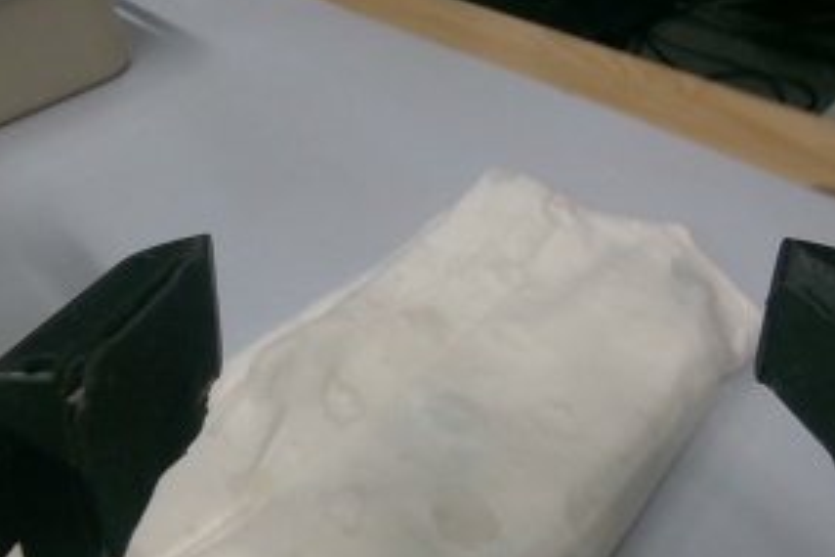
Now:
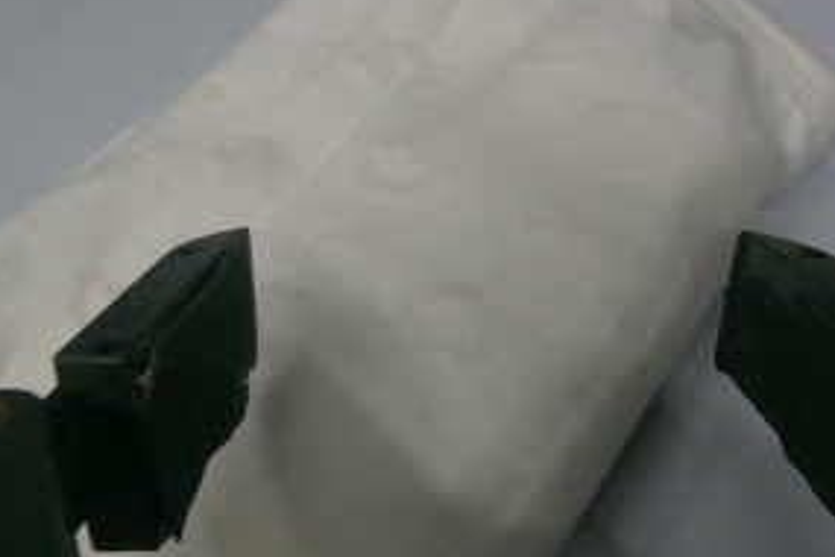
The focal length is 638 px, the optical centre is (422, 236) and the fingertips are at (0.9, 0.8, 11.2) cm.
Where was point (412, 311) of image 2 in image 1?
[532, 414]
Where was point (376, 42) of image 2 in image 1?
[497, 259]
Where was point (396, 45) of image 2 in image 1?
[510, 262]
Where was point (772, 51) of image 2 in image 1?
[727, 294]
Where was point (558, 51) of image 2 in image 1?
[609, 280]
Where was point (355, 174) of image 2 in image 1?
[492, 336]
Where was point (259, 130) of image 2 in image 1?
[428, 303]
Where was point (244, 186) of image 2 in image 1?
[423, 335]
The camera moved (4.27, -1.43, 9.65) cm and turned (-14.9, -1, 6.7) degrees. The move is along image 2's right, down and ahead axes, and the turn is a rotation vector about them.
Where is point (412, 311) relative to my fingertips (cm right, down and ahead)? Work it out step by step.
Same point in image 1: (532, 414)
Lens distortion: small
With the camera's turn undone = (532, 414) rotated by (14.9, 1, -6.7) degrees = (549, 230)
Parallax in x = 549 - 412 = 137 px
Pixels from centre = 549 - 422 = 127 px
Depth = (focal length * move right - pixels from centre * move ahead) / parallax = (638 * 4.27 - 127 * 9.65) / 137 = (2724.26 - 1225.55) / 137 = 1498.71 / 137 = 10.9 cm
Right of the camera = (x - centre x) * depth / focal length = (412 - 422) * 10.9 / 638 = -0.2 cm
Down from the camera = (y - centre y) * depth / focal length = (311 - 236) * 10.9 / 638 = 1.3 cm
From the fingertips = (right, down, depth) - fingertips = (-0.2, 1.3, 10.9) - (0.9, 0.8, 11.2) = (-1.1, 0.5, -0.3) cm
Would the fingertips close on that exact spot? yes
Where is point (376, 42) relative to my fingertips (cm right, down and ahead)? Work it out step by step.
Same point in image 1: (497, 259)
Lens distortion: small
With the camera's turn undone = (497, 259) rotated by (14.9, 1, -6.7) degrees = (503, 81)
Parallax in x = 503 - 376 = 127 px
Pixels from centre = 503 - 422 = 81 px
Depth = (focal length * move right - pixels from centre * move ahead) / parallax = (638 * 4.27 - 81 * 9.65) / 127 = (2724.26 - 781.65) / 127 = 1942.61 / 127 = 15.3 cm
Right of the camera = (x - centre x) * depth / focal length = (376 - 422) * 15.3 / 638 = -1.1 cm
Down from the camera = (y - centre y) * depth / focal length = (42 - 236) * 15.3 / 638 = -4.7 cm
From the fingertips = (right, down, depth) - fingertips = (-1.1, -4.7, 15.3) - (0.9, 0.8, 11.2) = (-2.0, -5.5, 4.1) cm
Would the fingertips close on that exact spot? no
